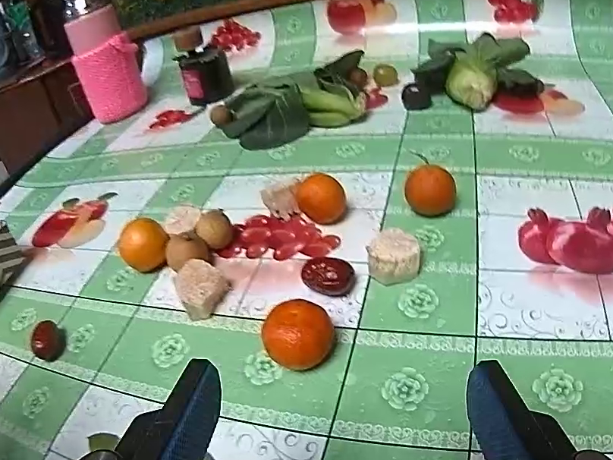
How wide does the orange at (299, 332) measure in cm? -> approximately 3 cm
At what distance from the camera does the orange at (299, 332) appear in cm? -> approximately 20 cm
